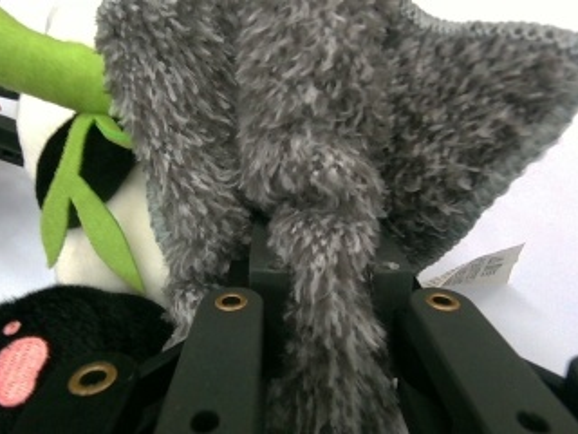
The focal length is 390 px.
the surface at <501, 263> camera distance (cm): 17.0
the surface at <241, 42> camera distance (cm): 8.8
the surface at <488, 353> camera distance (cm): 5.9
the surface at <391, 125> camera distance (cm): 8.9
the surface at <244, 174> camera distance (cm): 9.0
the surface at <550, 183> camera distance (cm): 19.0
